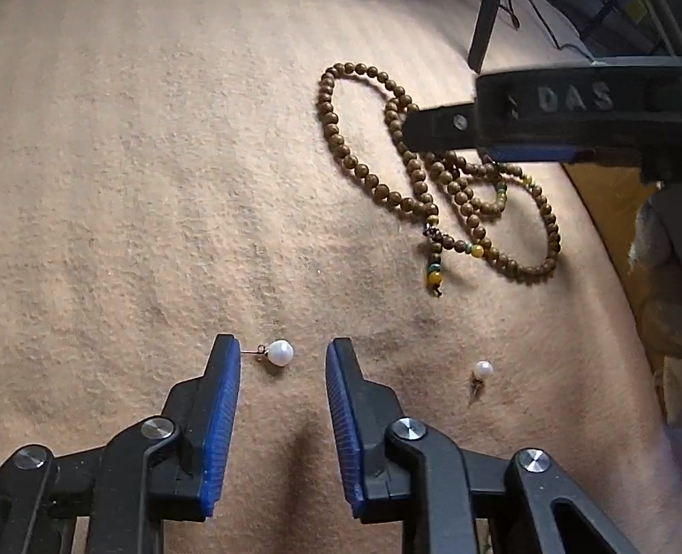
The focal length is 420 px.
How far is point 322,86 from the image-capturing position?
0.199 m

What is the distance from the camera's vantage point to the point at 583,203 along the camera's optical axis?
259mm

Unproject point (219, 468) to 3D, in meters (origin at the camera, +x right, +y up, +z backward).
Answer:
(-0.024, -0.040, -0.078)

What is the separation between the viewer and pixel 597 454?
7.32 inches

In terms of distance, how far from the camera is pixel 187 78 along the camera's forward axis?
0.174 m

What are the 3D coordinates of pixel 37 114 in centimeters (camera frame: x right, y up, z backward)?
(-13.1, 7.0, -13.8)

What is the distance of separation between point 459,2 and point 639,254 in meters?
0.328

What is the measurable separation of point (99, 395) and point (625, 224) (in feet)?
0.970

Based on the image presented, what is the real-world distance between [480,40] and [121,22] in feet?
0.824

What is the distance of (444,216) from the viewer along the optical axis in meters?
0.200

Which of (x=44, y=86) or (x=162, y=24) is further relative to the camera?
(x=162, y=24)

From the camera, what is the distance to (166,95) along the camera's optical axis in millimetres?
167

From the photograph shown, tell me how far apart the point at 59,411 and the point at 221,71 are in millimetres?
169

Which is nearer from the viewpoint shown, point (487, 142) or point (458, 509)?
point (458, 509)

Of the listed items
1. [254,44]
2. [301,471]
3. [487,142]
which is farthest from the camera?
[254,44]

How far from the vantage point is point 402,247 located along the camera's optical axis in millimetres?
183

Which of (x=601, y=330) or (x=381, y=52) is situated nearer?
(x=601, y=330)

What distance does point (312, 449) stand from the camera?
0.136m

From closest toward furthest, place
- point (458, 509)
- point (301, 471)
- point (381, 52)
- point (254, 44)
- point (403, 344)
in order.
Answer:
point (458, 509)
point (301, 471)
point (403, 344)
point (254, 44)
point (381, 52)

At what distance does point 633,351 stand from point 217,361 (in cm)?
26.2

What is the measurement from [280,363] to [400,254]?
72 mm

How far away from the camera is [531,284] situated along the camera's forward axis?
207 mm

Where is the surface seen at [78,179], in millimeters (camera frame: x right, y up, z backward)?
(-101, 37, -137)
